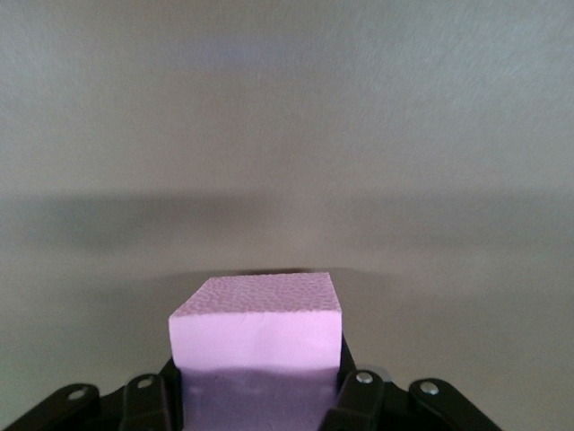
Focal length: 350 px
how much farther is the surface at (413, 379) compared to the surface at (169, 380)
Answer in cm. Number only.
8.7
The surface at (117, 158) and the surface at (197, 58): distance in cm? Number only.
6.7
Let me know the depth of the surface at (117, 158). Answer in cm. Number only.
18.3
